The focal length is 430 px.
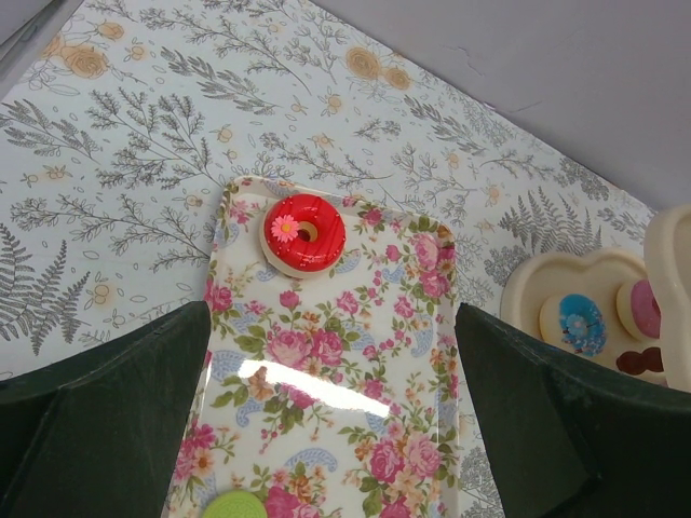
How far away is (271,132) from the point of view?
0.377 meters

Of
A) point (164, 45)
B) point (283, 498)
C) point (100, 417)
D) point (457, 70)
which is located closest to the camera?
point (100, 417)

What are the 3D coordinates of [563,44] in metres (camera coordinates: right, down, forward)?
(0.216, -0.209, 0.400)

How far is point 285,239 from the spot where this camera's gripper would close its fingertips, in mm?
176

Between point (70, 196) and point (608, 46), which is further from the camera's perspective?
point (608, 46)

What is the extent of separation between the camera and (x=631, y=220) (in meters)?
0.530

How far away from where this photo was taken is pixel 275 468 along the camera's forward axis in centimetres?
29.8

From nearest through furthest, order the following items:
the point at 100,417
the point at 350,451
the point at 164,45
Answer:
the point at 100,417 < the point at 350,451 < the point at 164,45

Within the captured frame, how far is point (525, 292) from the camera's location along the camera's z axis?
0.417 meters

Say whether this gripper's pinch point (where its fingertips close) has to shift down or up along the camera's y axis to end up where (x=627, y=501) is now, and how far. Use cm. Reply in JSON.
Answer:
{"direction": "down", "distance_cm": 2.0}

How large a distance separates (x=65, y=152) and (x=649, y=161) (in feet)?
1.979

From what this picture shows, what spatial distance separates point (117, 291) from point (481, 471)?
1.066 ft

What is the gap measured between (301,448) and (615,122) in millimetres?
466

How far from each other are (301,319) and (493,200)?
0.255 meters

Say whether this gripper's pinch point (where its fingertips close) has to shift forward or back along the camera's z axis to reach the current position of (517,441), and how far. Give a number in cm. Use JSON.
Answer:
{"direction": "back", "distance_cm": 4.9}

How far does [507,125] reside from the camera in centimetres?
49.4

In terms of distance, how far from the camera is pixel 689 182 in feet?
1.671

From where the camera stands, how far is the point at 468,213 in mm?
434

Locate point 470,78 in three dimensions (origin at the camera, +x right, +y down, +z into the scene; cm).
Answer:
(14.7, -20.4, 46.5)

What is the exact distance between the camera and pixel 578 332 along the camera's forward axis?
1.294ft

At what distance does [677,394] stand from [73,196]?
348 mm

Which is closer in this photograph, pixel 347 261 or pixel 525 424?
pixel 525 424

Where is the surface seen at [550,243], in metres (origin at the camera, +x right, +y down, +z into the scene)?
(0.236, -0.022, 0.466)

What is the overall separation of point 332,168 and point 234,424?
0.231 metres

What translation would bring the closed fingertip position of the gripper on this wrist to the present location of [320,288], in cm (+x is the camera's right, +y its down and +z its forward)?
(-1.2, 0.3, 19.8)

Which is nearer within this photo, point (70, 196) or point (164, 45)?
point (70, 196)

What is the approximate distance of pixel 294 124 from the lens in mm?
388
